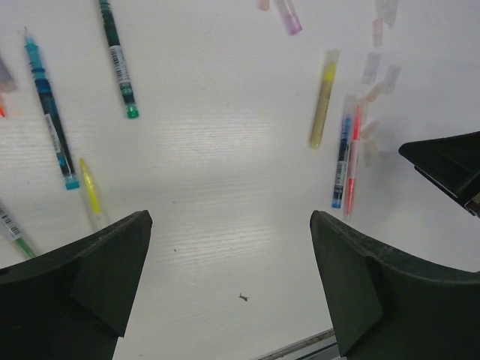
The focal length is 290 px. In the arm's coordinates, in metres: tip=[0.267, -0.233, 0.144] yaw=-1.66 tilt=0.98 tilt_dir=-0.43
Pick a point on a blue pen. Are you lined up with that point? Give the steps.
Blue pen: at (52, 118)
Where the gripper would land if lowered vertically: (170, 203)
Offset right in the image ≈ -0.092 m
Offset up in the image ≈ 0.069 m
Image right, in the arm's axes = (cos(yaw), sin(yaw)) = (cos(-1.66), sin(-1.66)) = (-0.089, -0.996)
Image up, in the arm's axes = (-sin(yaw), cos(yaw)) = (0.996, -0.089)
Move = offset right × image right + offset up × image up = -0.092 × (-0.089, -0.996) + 0.069 × (0.996, -0.089) = (0.077, 0.085) m
Goal = tip + move = (0.267, -0.233) + (0.077, 0.085) = (0.344, -0.148) m
Length of the move = √(0.077² + 0.085²) = 0.115 m
Lined up (within 0.02 m)? 0.115 ≥ 0.02, so no
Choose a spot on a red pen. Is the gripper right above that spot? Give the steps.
Red pen: at (357, 121)
Where the gripper would land if lowered vertically: (170, 203)
Offset right in the image ≈ 0.233 m
Offset up in the image ≈ 0.095 m
Image right, in the arm's axes = (cos(yaw), sin(yaw)) = (cos(-1.66), sin(-1.66)) = (-0.089, -0.996)
Image up, in the arm's axes = (-sin(yaw), cos(yaw)) = (0.996, -0.089)
Move = offset right × image right + offset up × image up = 0.233 × (-0.089, -0.996) + 0.095 × (0.996, -0.089) = (0.074, -0.241) m
Goal = tip + move = (0.267, -0.233) + (0.074, -0.241) = (0.341, -0.474) m
Length of the move = √(0.074² + (-0.241)²) = 0.252 m
Lined up (within 0.02 m)? 0.252 ≥ 0.02, so no
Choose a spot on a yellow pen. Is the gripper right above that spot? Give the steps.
Yellow pen: at (334, 54)
Where the gripper would land if lowered vertically: (170, 203)
Offset right in the image ≈ 0.195 m
Offset up in the image ≈ 0.173 m
Image right, in the arm's axes = (cos(yaw), sin(yaw)) = (cos(-1.66), sin(-1.66)) = (-0.089, -0.996)
Image up, in the arm's axes = (-sin(yaw), cos(yaw)) = (0.996, -0.089)
Move = offset right × image right + offset up × image up = 0.195 × (-0.089, -0.996) + 0.173 × (0.996, -0.089) = (0.155, -0.210) m
Goal = tip + move = (0.267, -0.233) + (0.155, -0.210) = (0.422, -0.443) m
Length of the move = √(0.155² + (-0.210)²) = 0.261 m
Lined up (within 0.02 m)? 0.261 ≥ 0.02, so no
